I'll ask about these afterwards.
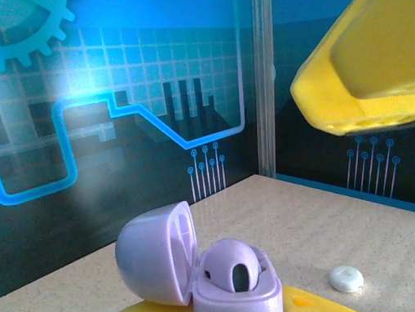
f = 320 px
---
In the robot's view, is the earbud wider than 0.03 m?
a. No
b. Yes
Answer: a.
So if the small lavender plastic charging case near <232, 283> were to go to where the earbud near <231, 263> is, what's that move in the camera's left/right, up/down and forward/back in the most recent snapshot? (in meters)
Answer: left 0.000 m, up 0.004 m, forward 0.001 m
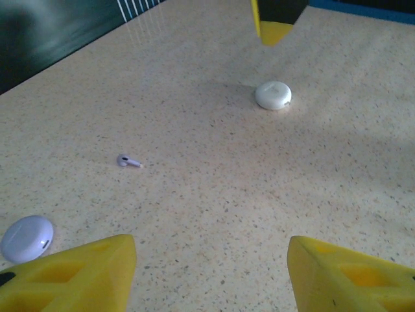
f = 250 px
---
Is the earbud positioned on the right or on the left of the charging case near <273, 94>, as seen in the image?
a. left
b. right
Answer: a.
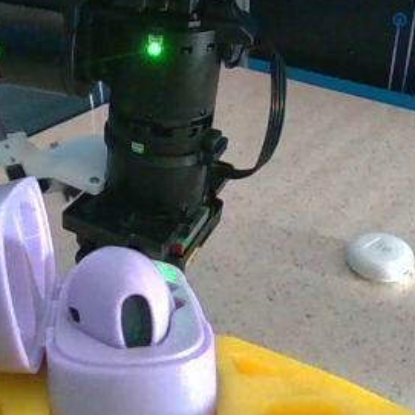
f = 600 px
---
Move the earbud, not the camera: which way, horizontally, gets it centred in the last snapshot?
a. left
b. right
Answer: b.
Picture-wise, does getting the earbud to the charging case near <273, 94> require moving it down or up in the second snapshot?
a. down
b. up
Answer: b.
